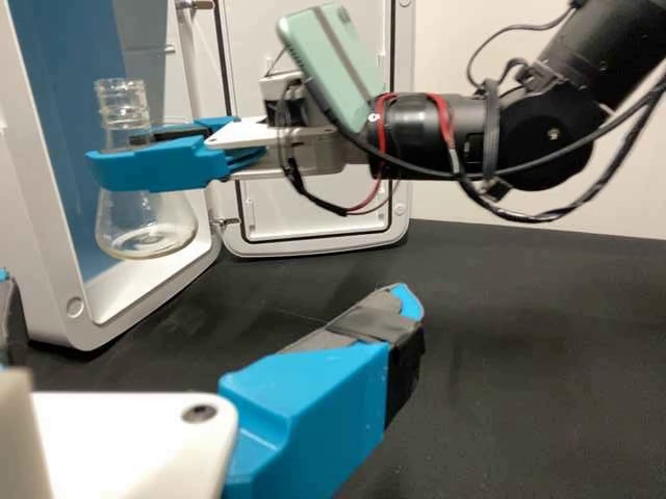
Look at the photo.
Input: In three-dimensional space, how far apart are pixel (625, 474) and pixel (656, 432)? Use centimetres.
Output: 5.5 centimeters
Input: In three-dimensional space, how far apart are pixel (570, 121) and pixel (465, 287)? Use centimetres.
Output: 27.5 centimeters
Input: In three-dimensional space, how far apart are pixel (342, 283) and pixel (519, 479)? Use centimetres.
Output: 31.5 centimeters
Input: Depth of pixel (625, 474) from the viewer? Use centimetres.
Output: 30.9 centimeters
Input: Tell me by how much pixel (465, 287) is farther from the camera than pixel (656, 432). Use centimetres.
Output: 22.0 centimeters
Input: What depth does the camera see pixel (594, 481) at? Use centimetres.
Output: 30.5 centimeters
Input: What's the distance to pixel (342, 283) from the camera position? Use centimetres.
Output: 58.4 centimeters
